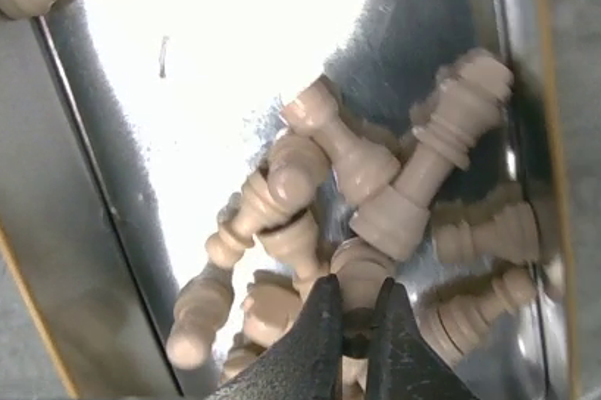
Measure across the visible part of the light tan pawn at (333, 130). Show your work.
Actual span ≈ 3.0 cm
Opposite edges: (303, 90), (378, 190)
Apparent span = √((378 - 303)² + (190 - 90)²) = 125 px
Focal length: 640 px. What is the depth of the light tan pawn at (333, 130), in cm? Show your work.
Depth = focal length × actual span / apparent span = 640 × 3.0 / 125 = 15.4 cm
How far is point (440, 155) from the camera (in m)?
0.15
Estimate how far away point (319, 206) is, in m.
0.18
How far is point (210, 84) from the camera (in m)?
0.17
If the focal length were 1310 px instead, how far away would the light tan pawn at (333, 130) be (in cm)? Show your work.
Depth = focal length × actual span / apparent span = 1310 × 3.0 / 125 = 31.4 cm
